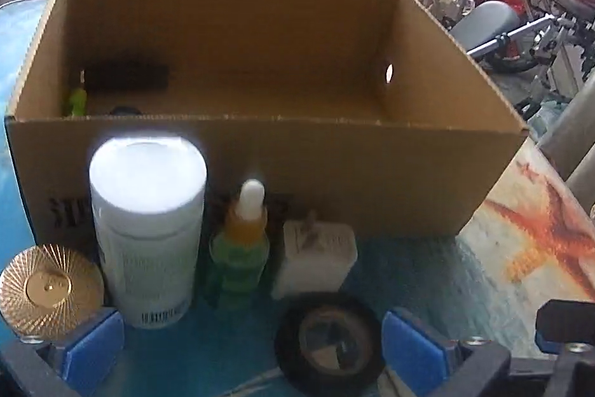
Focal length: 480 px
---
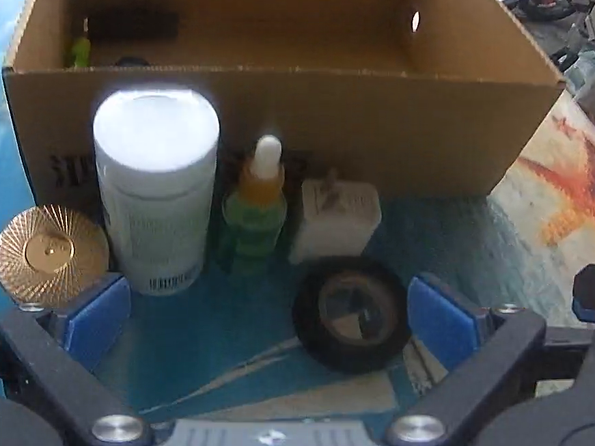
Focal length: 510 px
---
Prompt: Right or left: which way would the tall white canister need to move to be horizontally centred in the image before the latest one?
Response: right

